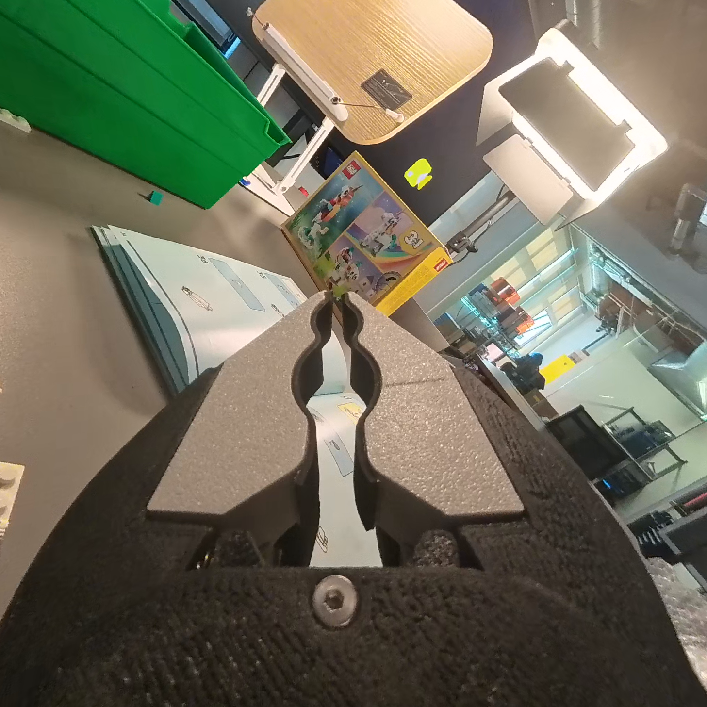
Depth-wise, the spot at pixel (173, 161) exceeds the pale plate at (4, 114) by 9 cm.
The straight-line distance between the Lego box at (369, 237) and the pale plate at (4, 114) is 33 cm.
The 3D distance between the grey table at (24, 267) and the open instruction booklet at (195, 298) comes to 7 cm.
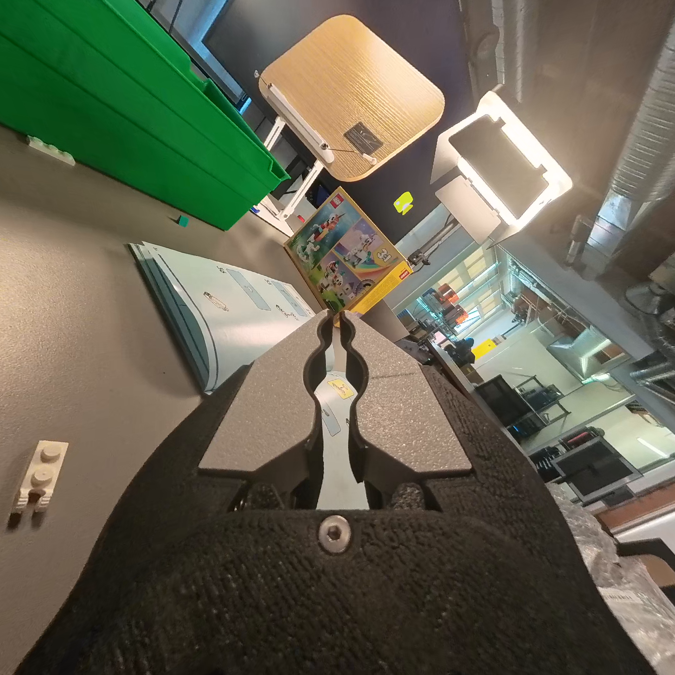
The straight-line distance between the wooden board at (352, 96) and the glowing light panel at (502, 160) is 30 cm.
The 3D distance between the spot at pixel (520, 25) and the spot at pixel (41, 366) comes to 356 cm.
